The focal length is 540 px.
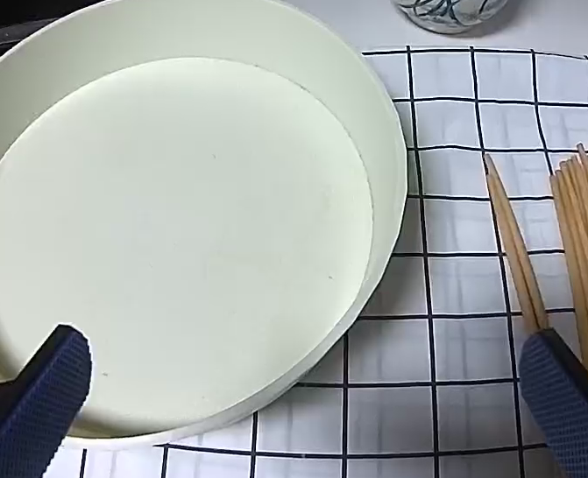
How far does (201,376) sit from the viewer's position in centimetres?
26.3

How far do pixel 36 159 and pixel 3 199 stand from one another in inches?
1.42

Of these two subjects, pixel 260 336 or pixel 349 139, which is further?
pixel 349 139

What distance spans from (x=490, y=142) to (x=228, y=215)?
184 mm

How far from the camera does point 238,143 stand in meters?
0.330

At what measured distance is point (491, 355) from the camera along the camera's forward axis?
0.281m

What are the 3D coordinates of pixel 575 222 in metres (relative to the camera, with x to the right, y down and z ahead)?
(0.179, -0.007, 0.310)

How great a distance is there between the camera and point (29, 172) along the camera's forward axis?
1.094 feet

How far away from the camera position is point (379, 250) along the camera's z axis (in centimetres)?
24.8

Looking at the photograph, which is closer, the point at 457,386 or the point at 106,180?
the point at 457,386

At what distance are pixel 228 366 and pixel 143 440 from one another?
75 mm

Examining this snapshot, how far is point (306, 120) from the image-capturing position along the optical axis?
1.098ft

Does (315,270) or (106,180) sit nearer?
(315,270)

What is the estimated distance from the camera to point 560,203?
318 millimetres

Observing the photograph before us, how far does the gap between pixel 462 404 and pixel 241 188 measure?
0.175 meters

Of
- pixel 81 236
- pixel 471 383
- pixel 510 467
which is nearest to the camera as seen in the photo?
pixel 510 467

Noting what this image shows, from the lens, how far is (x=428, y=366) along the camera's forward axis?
0.923 ft

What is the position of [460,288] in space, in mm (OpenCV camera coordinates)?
(96, 30, 301)

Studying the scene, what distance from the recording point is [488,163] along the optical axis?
0.337 meters

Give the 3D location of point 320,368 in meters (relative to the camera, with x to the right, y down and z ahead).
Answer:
(0.014, 0.070, 0.285)

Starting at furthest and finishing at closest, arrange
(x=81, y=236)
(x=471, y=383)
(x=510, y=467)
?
(x=81, y=236) → (x=471, y=383) → (x=510, y=467)

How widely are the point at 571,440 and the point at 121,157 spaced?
31.1 centimetres

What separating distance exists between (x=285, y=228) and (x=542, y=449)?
19.0 centimetres
